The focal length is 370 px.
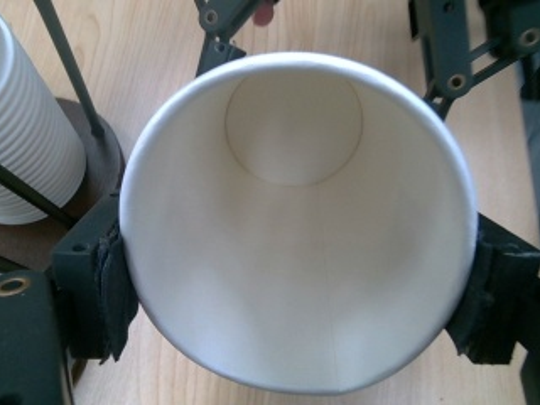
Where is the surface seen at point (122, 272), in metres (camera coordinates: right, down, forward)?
(-0.031, 0.015, 0.073)

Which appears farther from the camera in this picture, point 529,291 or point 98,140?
point 98,140

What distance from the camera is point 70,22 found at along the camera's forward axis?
0.898 ft

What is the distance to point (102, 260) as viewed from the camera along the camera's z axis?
66 mm

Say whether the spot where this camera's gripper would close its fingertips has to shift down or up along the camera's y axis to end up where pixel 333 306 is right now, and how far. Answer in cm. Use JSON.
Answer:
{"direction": "down", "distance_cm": 2.4}

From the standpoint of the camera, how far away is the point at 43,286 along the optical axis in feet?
0.196

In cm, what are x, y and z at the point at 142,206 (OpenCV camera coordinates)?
(-2.7, 0.1, 7.6)

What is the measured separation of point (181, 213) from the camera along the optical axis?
0.094 metres

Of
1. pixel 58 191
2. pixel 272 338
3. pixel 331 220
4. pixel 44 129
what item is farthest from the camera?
pixel 58 191

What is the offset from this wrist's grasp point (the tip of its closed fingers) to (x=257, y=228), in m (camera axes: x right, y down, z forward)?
(-0.004, 0.006, 0.006)

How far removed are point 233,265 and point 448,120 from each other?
0.255 m

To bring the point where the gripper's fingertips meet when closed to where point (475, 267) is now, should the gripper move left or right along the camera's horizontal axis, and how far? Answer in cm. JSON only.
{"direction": "right", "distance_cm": 3.9}

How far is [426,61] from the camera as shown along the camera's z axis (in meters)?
0.134

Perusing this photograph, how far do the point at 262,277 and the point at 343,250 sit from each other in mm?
24

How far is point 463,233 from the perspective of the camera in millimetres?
72

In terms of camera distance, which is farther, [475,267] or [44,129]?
[44,129]

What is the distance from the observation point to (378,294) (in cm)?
9.0

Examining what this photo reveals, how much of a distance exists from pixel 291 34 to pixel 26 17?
0.690 feet

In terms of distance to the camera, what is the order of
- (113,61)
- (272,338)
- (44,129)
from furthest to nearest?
(113,61) > (44,129) > (272,338)

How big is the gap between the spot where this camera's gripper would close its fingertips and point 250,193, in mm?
18

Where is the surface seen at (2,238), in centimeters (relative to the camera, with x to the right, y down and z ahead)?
(-15.8, 2.1, 20.1)

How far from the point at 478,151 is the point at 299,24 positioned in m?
0.172

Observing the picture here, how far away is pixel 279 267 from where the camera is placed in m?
0.106

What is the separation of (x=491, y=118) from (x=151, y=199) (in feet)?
1.000

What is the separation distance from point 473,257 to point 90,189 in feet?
0.696

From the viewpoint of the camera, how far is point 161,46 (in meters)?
0.279

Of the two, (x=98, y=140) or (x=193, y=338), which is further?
(x=98, y=140)
